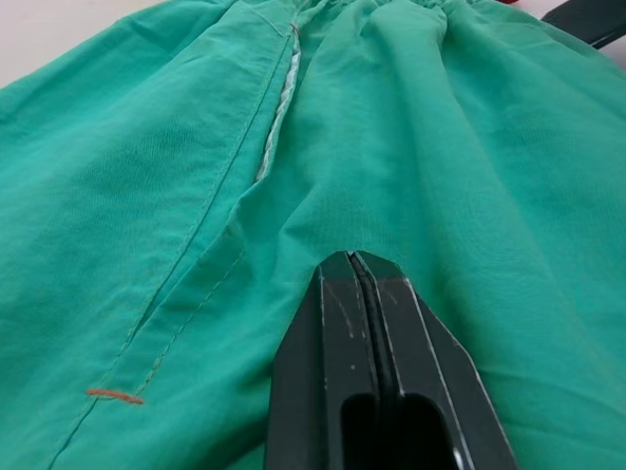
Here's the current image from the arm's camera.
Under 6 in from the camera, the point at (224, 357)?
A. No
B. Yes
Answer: B
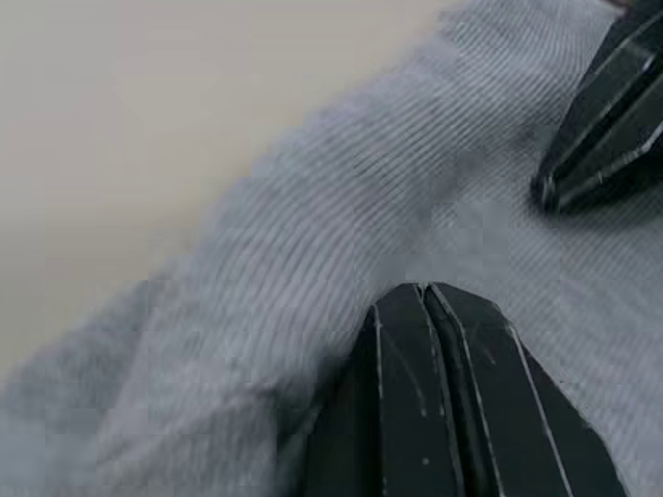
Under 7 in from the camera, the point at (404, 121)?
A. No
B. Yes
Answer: B
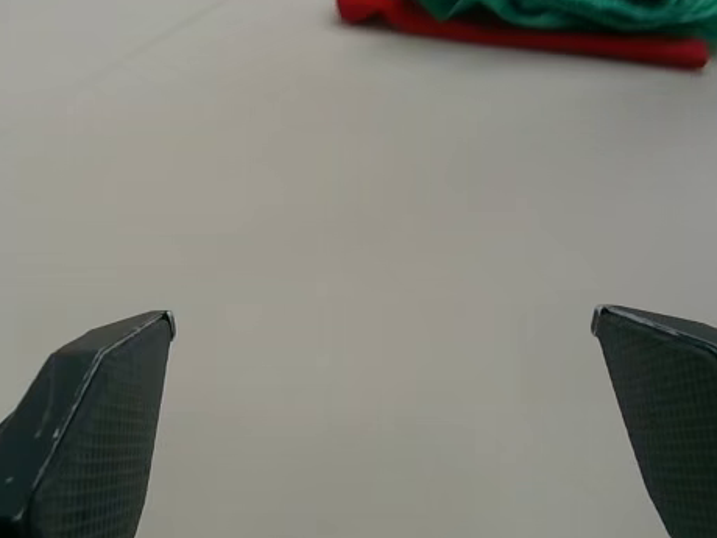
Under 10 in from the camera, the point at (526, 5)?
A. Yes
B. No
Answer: B
